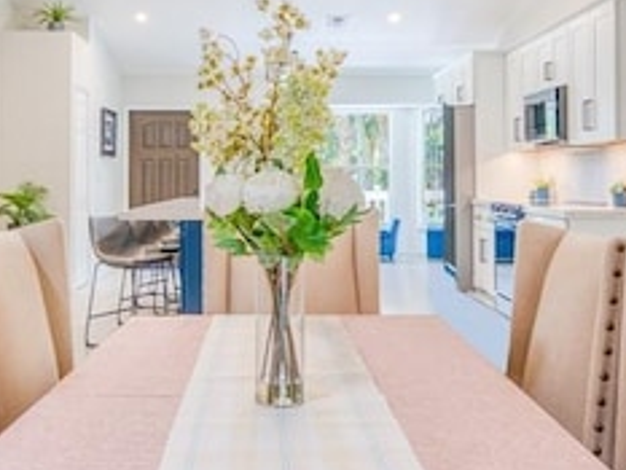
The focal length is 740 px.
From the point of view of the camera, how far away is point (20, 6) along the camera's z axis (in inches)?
275

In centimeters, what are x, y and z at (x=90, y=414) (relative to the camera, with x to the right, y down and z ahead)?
(-40, 32, 135)

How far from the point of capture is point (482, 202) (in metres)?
6.83

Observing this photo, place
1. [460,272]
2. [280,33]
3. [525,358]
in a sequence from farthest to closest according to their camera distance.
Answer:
1. [460,272]
2. [525,358]
3. [280,33]

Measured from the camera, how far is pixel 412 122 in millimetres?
9960

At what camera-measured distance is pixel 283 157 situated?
4.37 ft

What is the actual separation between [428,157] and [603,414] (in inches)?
330

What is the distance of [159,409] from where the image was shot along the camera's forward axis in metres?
1.37

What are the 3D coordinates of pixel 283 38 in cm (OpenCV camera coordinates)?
(-5, -36, 132)

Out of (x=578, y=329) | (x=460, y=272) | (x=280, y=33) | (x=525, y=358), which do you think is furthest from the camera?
(x=460, y=272)

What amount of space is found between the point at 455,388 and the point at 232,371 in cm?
47

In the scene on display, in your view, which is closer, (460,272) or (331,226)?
(331,226)

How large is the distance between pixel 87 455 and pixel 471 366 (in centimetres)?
86

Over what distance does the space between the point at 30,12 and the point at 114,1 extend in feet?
2.59

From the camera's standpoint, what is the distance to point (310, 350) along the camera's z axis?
1.80 m

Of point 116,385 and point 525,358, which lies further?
point 525,358

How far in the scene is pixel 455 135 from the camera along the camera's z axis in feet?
23.7

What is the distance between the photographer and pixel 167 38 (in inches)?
324

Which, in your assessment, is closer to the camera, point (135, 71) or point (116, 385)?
point (116, 385)

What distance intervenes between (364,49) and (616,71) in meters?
4.39

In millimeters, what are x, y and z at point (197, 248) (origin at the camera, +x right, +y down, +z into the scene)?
(-653, 67, 4194)

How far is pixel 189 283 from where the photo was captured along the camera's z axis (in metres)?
4.23

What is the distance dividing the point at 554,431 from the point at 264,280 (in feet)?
1.91
